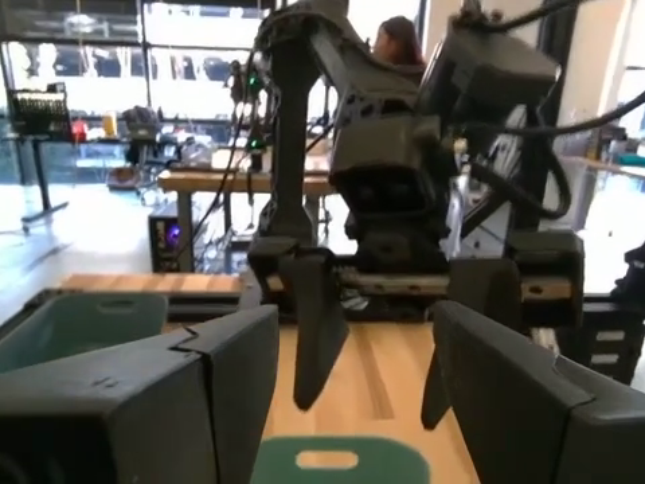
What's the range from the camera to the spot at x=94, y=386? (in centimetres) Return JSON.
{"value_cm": 4.8}

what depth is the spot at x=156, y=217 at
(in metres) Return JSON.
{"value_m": 2.492}

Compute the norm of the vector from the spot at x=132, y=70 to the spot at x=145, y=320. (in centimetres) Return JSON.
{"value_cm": 408.2}

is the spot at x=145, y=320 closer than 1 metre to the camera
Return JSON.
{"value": true}

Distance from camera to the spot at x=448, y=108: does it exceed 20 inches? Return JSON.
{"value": false}

